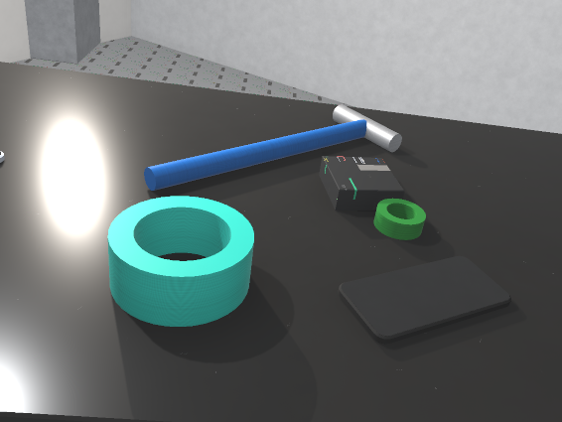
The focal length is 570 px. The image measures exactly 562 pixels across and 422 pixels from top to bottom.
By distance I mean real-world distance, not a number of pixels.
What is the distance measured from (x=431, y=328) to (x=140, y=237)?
0.822 feet

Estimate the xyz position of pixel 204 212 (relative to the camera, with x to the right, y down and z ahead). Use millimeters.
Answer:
(-66, 2, 494)

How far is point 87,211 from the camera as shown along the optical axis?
1.830 ft

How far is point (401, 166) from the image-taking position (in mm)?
726

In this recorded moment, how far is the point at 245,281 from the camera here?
1.520 feet

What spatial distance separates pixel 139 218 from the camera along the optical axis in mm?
470

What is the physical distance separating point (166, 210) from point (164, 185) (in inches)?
4.48

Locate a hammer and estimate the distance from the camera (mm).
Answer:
(273, 150), 676 mm

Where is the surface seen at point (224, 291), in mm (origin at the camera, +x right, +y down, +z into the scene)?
(-42, 61, 440)

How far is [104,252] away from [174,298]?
0.375 feet

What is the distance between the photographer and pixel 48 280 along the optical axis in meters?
0.468

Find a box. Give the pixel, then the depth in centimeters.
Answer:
(358,182), 61.6 centimeters

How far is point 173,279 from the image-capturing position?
1.361 ft

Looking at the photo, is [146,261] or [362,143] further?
[362,143]

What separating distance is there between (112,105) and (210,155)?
22.2 centimetres

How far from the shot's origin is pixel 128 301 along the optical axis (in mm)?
439

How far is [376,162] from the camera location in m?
0.665
